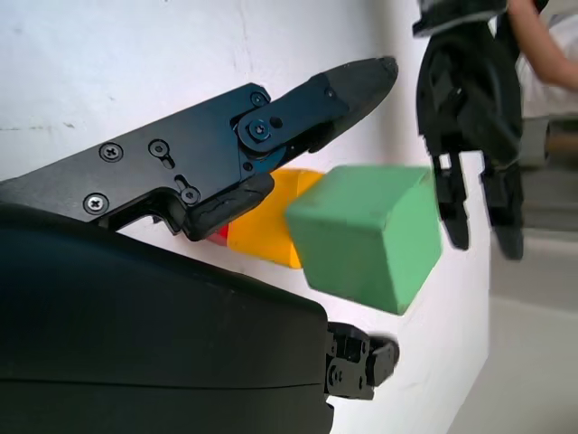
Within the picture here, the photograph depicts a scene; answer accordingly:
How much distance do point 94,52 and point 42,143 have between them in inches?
2.12

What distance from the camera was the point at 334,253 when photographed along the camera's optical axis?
5.86 inches

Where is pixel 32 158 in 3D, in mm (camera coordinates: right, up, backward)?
(-126, 28, -169)

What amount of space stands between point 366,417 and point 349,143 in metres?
0.338

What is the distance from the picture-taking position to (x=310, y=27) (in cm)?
29.3

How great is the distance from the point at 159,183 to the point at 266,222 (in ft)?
0.334

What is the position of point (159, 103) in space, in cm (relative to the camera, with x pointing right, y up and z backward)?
(-8.2, 6.8, -21.0)

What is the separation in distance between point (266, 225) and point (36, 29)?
0.141m

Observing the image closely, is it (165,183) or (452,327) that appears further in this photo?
(452,327)

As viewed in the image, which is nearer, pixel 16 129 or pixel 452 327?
pixel 16 129

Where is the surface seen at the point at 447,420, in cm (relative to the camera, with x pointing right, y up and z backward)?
(29.3, -39.4, -68.3)

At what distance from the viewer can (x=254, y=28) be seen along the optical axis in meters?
0.253

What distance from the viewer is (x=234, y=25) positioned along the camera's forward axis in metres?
0.241

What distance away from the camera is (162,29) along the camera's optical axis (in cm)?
20.6

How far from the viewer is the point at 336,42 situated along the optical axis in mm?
320

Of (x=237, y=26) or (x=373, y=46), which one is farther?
(x=373, y=46)

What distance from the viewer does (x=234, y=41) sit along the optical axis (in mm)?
243

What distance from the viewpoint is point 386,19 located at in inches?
14.77

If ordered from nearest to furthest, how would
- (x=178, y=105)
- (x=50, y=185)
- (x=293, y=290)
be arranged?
1. (x=50, y=185)
2. (x=178, y=105)
3. (x=293, y=290)

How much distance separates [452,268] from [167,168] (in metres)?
0.610

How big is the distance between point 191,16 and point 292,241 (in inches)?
6.26

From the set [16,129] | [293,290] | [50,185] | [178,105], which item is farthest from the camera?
[293,290]

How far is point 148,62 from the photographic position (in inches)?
8.00
